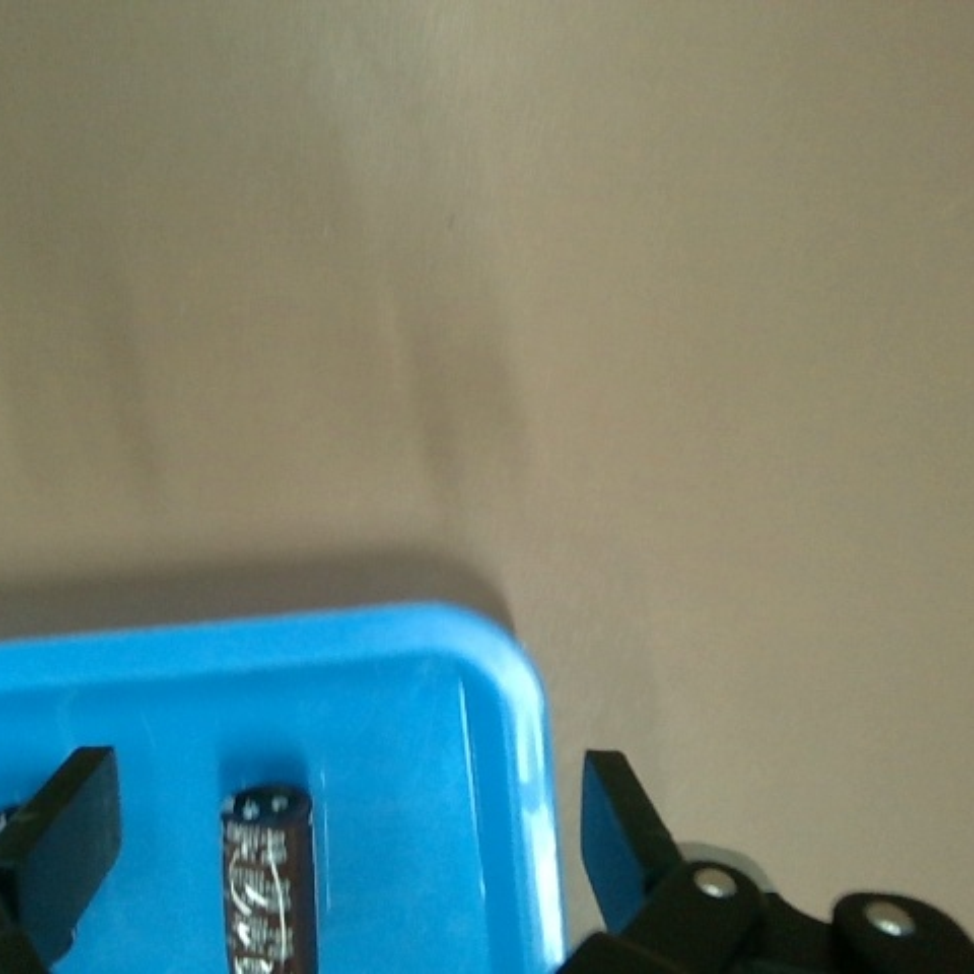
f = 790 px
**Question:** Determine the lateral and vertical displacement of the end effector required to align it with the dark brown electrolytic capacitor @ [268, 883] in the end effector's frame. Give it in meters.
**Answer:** left: 0.030 m / down: 0.064 m

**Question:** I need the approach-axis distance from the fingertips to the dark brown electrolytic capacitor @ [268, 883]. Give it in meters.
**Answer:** 0.072 m

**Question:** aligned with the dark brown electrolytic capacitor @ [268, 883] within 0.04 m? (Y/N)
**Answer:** N

